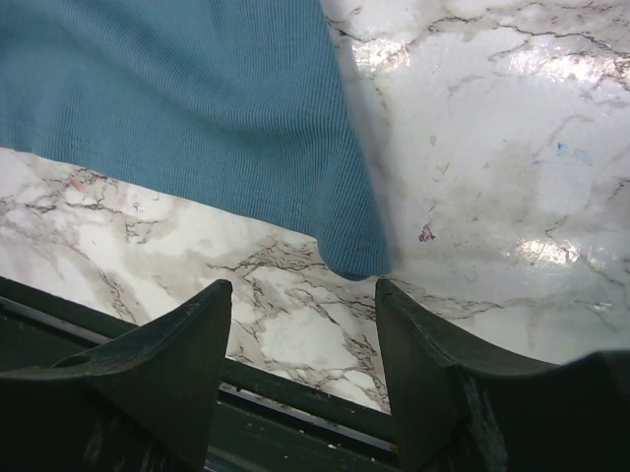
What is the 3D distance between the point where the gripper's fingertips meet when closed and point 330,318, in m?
0.068

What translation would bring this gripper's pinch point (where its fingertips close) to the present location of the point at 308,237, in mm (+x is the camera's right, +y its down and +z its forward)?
(1, -20, 53)

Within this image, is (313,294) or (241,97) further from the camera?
(313,294)

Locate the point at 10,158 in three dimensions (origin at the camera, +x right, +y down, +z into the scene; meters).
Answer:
(-0.210, -0.054, 0.260)

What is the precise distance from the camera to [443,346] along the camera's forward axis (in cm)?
8.2

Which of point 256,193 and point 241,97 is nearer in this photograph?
point 241,97

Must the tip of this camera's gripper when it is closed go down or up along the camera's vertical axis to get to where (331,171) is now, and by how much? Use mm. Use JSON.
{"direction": "up", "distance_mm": 49}

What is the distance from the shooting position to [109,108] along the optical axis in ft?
0.722

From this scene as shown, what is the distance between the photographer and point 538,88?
0.150 meters

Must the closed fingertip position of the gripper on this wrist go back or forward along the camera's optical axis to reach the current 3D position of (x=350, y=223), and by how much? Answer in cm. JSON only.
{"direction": "forward", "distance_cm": 1.9}

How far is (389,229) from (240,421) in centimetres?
17.1

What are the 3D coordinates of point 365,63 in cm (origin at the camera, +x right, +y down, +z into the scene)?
(2.1, -7.7, 16.9)

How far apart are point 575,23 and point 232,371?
0.249 metres

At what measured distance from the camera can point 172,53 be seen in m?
0.193

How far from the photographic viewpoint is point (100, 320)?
0.279 m

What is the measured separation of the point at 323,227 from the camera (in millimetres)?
175

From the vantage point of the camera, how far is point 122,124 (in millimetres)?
220

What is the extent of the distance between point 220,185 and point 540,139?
0.502 feet

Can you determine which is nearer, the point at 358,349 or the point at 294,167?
the point at 294,167

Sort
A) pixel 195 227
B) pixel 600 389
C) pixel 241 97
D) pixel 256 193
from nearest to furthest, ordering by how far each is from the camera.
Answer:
1. pixel 600 389
2. pixel 241 97
3. pixel 256 193
4. pixel 195 227

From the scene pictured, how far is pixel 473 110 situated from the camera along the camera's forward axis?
16.0 centimetres

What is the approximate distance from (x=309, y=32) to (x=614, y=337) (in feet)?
0.614

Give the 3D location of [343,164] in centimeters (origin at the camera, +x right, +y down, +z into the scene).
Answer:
(1.1, -3.1, 16.5)

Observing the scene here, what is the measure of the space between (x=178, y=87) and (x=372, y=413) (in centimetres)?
20.6

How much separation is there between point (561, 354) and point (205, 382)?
0.159 metres

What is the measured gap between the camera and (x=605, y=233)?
156mm

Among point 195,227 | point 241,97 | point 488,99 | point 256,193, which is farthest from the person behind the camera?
point 195,227
